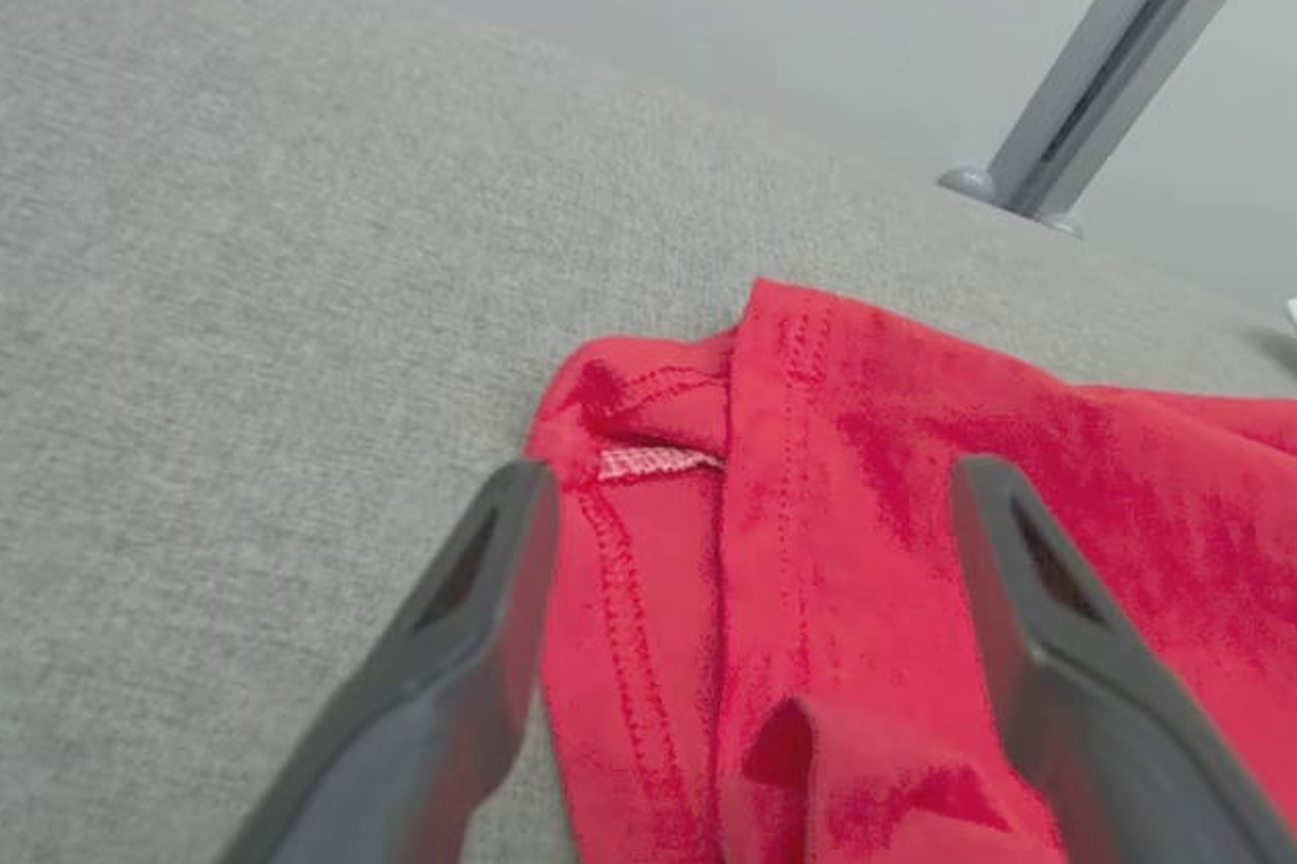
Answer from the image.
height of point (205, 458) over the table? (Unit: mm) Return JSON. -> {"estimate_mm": 0}
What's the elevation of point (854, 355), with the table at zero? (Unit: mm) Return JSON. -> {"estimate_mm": 21}
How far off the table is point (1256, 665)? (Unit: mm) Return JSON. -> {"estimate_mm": 15}
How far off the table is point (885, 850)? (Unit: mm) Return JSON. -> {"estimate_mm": 31}
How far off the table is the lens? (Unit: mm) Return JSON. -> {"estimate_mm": 135}
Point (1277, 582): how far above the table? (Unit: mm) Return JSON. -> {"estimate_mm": 28}
